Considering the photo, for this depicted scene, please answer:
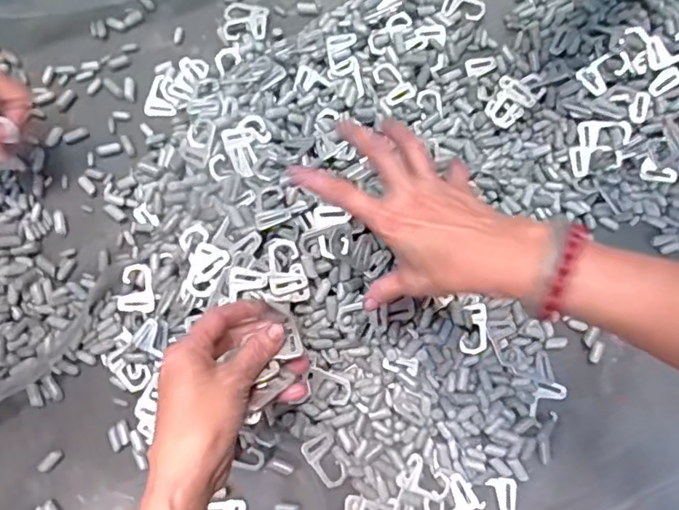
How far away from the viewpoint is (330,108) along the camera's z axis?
0.52m

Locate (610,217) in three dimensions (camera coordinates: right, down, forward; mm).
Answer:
(247, -34, 510)

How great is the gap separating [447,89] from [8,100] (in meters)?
0.38

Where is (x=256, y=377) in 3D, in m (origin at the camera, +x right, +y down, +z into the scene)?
(-0.054, 0.079, 0.363)

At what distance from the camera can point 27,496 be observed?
46.8 centimetres

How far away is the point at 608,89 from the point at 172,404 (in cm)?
45.5

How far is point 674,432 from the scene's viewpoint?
0.49 m

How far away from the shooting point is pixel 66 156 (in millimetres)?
524

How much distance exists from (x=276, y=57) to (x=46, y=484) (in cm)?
42.4

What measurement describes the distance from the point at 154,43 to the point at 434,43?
0.27m

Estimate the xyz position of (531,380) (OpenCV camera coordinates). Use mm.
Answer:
(167, 110, 487)

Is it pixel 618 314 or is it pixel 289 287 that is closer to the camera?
pixel 618 314

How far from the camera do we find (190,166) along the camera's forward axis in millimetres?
502

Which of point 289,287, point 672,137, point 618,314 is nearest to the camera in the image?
point 618,314

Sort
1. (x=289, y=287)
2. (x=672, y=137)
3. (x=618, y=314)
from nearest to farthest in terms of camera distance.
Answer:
(x=618, y=314) → (x=289, y=287) → (x=672, y=137)

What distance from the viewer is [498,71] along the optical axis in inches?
21.25

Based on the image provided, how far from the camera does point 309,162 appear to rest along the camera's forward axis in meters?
0.50

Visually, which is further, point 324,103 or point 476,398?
point 324,103

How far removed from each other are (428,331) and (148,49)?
1.252 ft

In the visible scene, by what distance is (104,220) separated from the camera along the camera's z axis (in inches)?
20.23

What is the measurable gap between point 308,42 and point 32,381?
0.39 meters

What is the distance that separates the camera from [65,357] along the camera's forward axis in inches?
19.26
